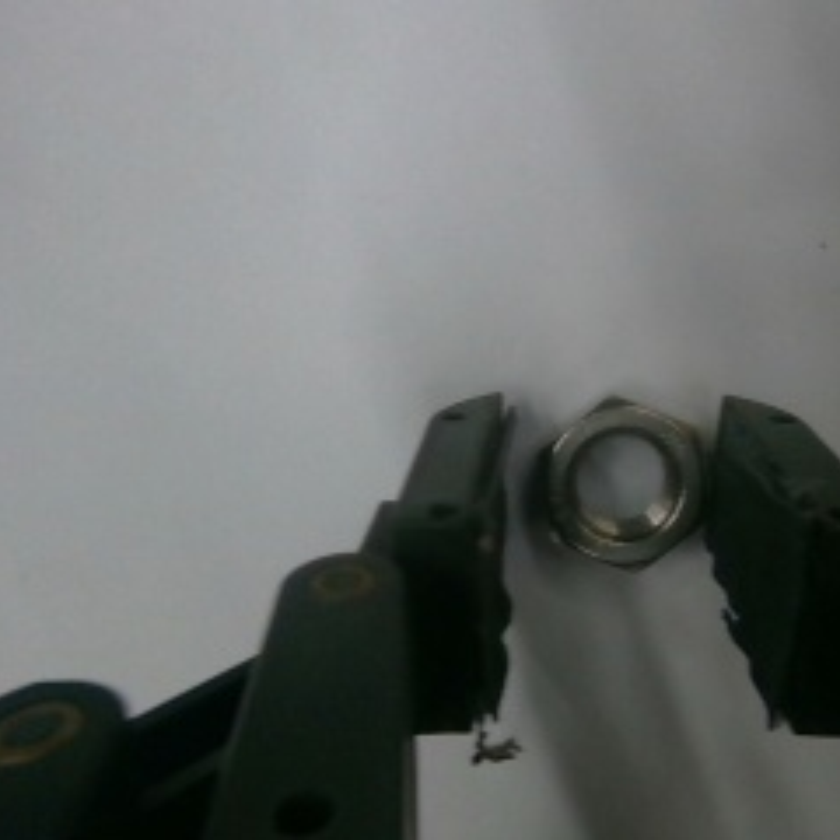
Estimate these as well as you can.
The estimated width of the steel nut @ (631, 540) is 19mm.
